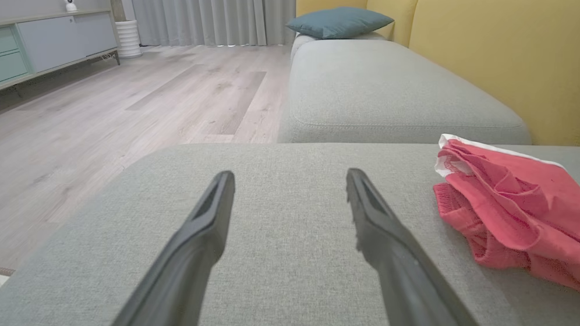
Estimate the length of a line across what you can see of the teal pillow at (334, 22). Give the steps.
True size ≈ 62.6 cm
Opposite edges: (288, 22), (390, 22)
Apparent size = 390 − 288 = 102 px
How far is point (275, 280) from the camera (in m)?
0.235
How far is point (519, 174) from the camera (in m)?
0.258
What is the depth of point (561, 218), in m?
0.207
